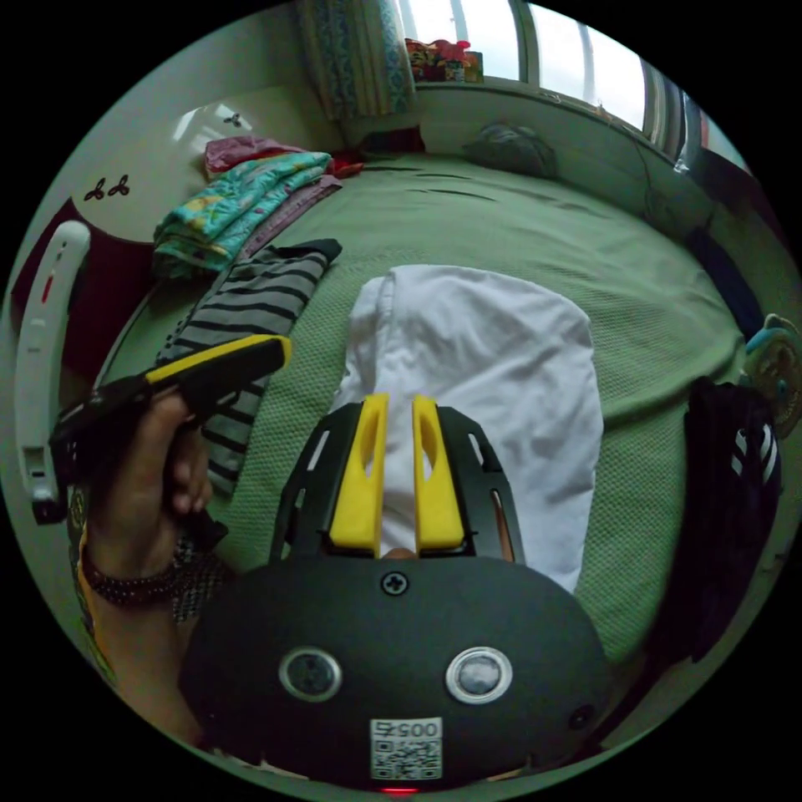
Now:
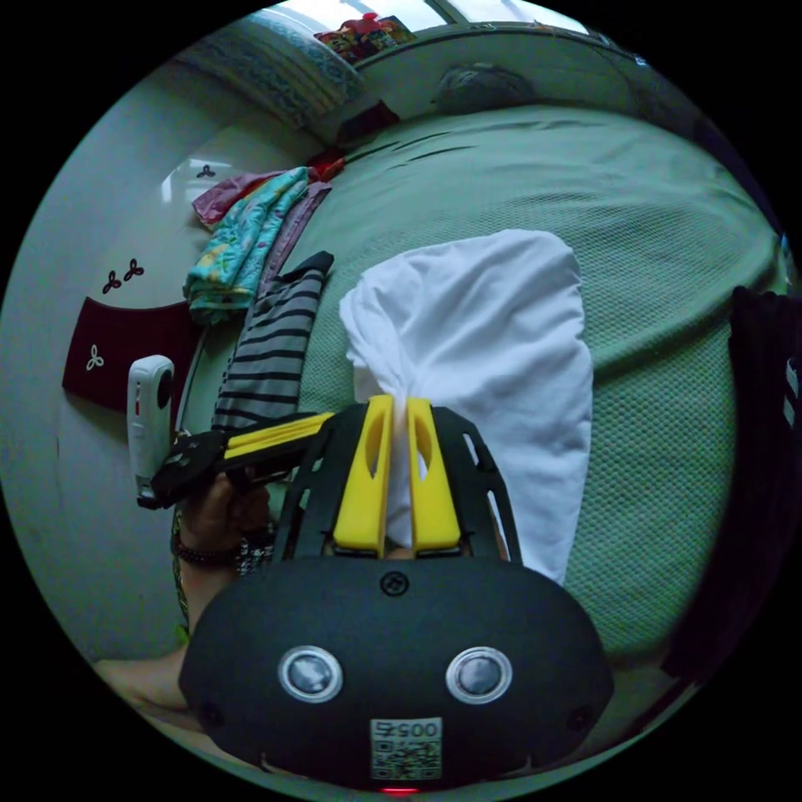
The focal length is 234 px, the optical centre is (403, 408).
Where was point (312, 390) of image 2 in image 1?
[287, 385]
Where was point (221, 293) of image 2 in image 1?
[196, 245]
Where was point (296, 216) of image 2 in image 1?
[300, 199]
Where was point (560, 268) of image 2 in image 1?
[578, 333]
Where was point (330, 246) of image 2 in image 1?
[338, 238]
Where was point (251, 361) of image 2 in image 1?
[212, 329]
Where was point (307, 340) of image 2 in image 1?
[292, 325]
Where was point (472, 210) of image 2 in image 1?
[495, 256]
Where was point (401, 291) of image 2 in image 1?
[433, 305]
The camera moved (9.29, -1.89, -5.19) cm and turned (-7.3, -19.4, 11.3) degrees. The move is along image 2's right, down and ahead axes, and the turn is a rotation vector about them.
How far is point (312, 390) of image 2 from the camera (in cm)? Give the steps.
Match in image 1: (287, 385)
Lens distortion: too large to triangulate
Depth by eye ≈ 36.6 cm
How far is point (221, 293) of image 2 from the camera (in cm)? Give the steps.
Match in image 1: (196, 245)
Lens distortion: too large to triangulate
Depth by eye ≈ 52.8 cm
